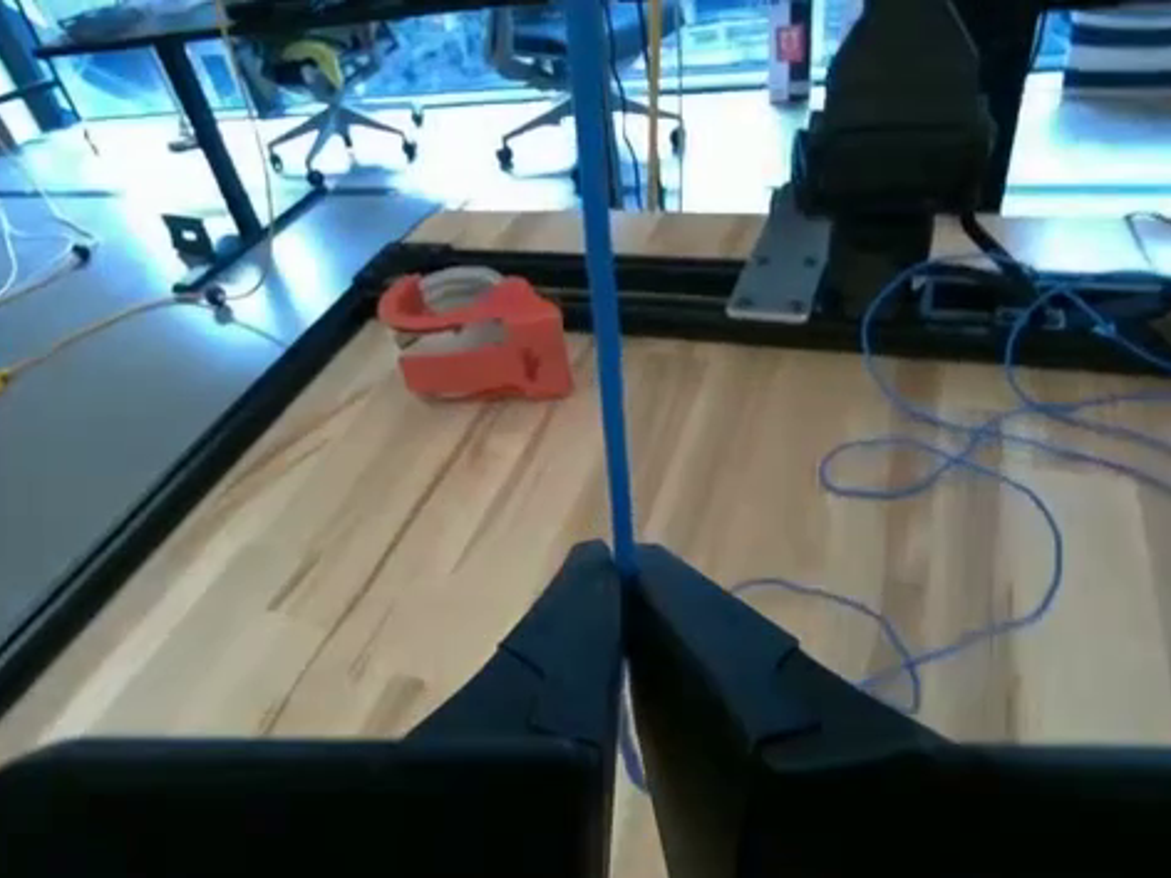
the red tape dispenser near (472, 341) est. width - 11.1 cm
